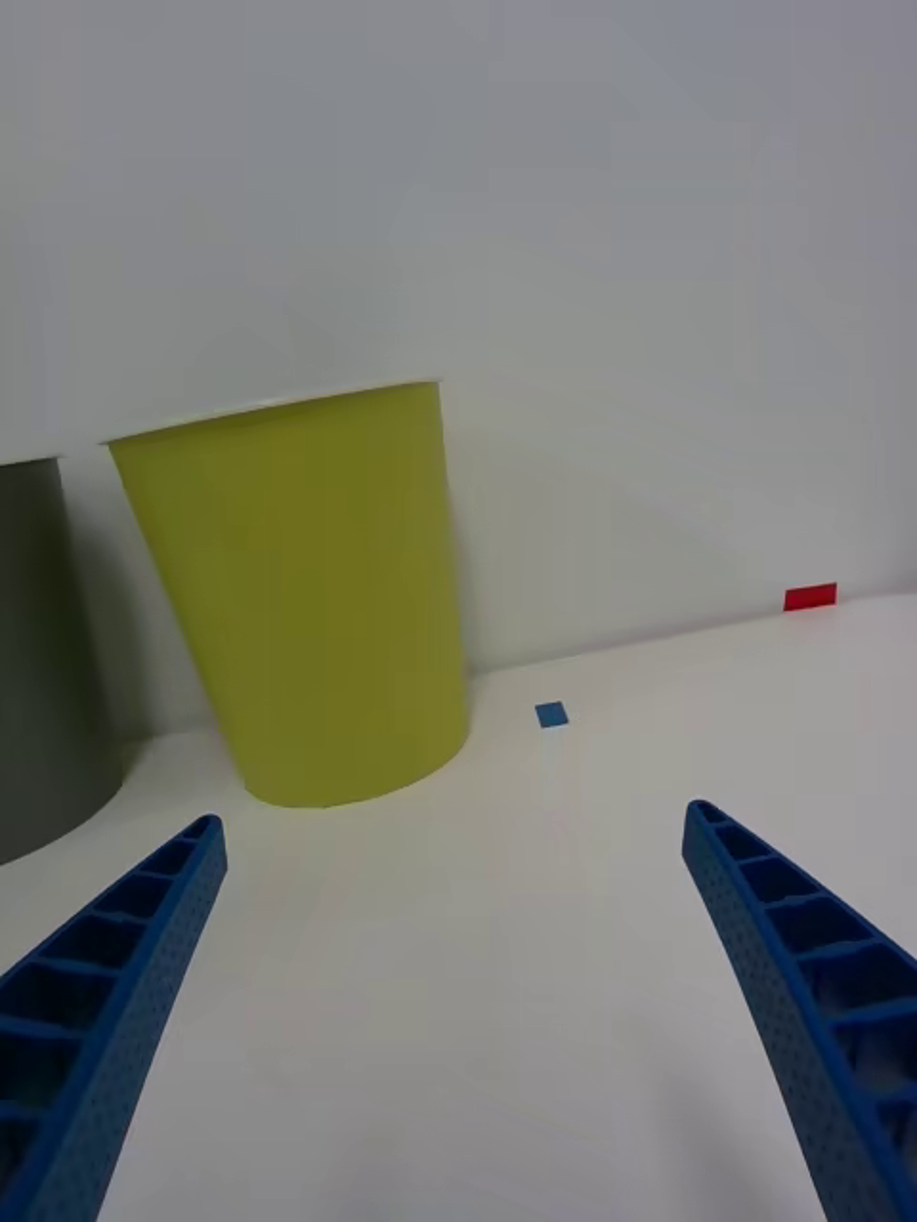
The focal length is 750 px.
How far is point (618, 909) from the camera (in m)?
0.32
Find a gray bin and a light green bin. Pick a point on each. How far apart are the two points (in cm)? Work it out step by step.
Gray bin: pixel (37, 667), depth ≈ 44.8 cm
Light green bin: pixel (308, 592), depth ≈ 40.7 cm
Gap across the image ≈ 17.8 cm
Depth gap = 44.8 - 40.7 = 4.1 cm
Distance = √(gap across the image² + depth gap²) = √(17.8² + 4.1²) = 18.3 cm
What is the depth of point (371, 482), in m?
0.40
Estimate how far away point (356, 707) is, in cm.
43.3
